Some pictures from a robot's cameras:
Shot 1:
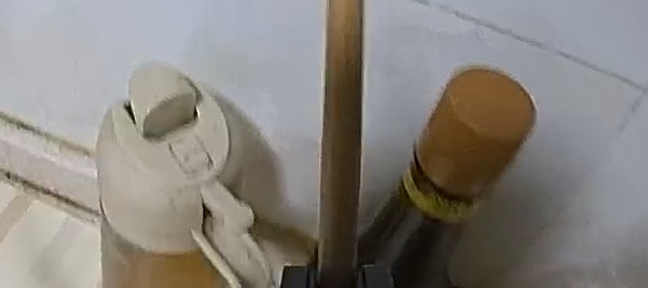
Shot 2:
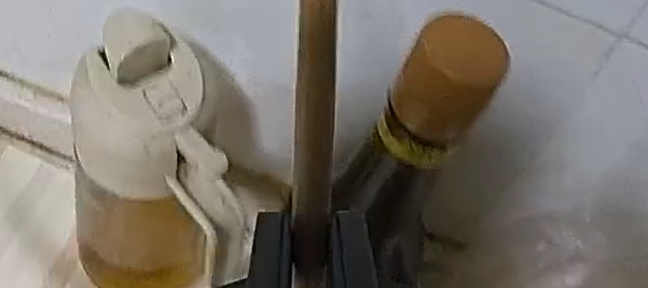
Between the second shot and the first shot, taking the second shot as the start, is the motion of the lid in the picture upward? no
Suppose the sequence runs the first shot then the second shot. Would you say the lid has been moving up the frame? yes
